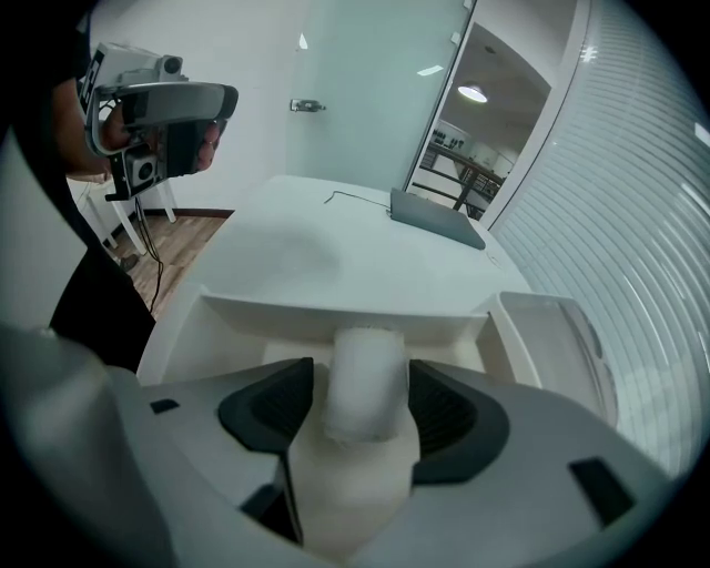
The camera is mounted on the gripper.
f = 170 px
<question>How much larger is the depth of the spot at pixel [252, 142] than that of the spot at pixel [276, 284]? (in cm) Use a full sentence.</question>
<answer>The depth of the spot at pixel [252, 142] exceeds that of the spot at pixel [276, 284] by 69.8cm.</answer>
<question>From the spot at pixel [327, 300], how far is the open white box @ [333, 316]? (in cm) Use a full sentence.</question>
<answer>As the crow flies, the spot at pixel [327, 300] to the open white box @ [333, 316] is 6.5cm.</answer>
<question>Which of the open white box @ [333, 316] and the spot at pixel [327, 300] is at the front, depth-wise? Use a full sentence.</question>
<answer>The open white box @ [333, 316] and the spot at pixel [327, 300] differ in depth, and the closer of them is the open white box @ [333, 316].</answer>
<question>Report the depth value at the spot at pixel [307, 254]. (in cm) Use a full sentence.</question>
<answer>The distance between the camera and the spot at pixel [307, 254] comes out to 20.2cm.</answer>
<question>How do the spot at pixel [300, 195] and the spot at pixel [214, 227] compare, which is closer to the camera? Use a full sentence.</question>
<answer>Measured from the camera, the closer of the spot at pixel [300, 195] and the spot at pixel [214, 227] is the spot at pixel [300, 195].</answer>
<question>What depth does the camera see the spot at pixel [323, 287] at? (in cm) Use a full sentence.</question>
<answer>The distance between the camera and the spot at pixel [323, 287] comes out to 17.4cm.</answer>
